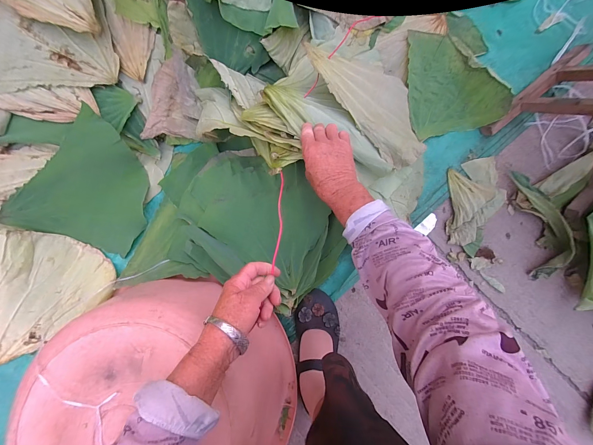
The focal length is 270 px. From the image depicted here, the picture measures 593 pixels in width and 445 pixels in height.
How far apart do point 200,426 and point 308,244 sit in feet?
1.073

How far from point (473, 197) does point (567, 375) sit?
0.395 meters

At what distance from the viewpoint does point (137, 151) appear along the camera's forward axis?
0.606 m

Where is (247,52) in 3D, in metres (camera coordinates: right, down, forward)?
(-0.105, -0.363, 0.583)

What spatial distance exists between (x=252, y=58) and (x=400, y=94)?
0.333 m

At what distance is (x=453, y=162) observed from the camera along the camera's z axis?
1.993 ft

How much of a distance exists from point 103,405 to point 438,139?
0.774 metres

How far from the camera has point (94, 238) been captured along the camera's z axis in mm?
576

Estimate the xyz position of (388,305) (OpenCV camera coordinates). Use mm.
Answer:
(112, 101, 334)

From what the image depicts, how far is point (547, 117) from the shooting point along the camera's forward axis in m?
0.621

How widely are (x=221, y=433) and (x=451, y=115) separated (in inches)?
29.07

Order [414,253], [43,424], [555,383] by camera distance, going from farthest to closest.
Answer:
1. [555,383]
2. [43,424]
3. [414,253]

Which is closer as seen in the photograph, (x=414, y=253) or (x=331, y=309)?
(x=414, y=253)

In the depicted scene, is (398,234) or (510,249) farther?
(510,249)

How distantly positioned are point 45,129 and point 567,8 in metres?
1.186

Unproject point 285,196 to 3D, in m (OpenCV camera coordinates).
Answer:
(-0.022, -0.054, 0.557)

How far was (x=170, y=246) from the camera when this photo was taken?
22.34 inches

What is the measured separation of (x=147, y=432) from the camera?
0.251 metres

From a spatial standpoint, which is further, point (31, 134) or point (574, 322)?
point (574, 322)

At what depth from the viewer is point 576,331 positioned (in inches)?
22.26

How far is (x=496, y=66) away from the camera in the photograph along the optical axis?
0.638 metres

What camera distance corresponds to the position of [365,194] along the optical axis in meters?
0.374

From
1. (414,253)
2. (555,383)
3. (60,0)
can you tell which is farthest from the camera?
(555,383)
